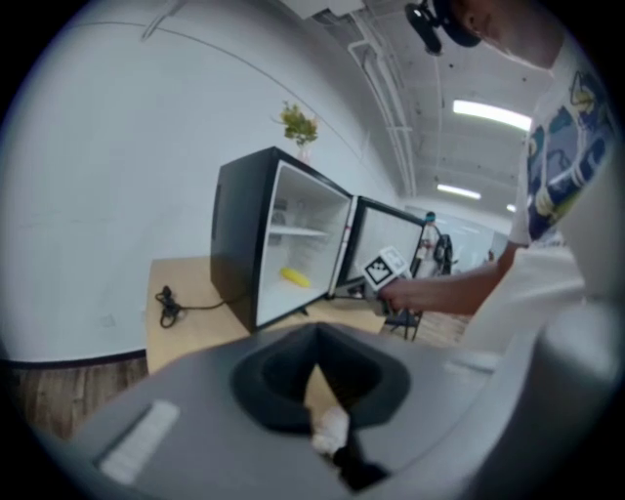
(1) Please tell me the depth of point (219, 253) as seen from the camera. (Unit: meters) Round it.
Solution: ~0.44 meters
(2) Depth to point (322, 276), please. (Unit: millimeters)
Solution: ~665 millimeters
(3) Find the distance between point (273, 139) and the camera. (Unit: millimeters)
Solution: ~940 millimeters
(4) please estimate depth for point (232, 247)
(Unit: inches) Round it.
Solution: ~14 inches
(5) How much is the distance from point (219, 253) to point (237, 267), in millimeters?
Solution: ~149 millimeters
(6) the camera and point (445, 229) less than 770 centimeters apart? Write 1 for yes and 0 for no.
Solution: 1
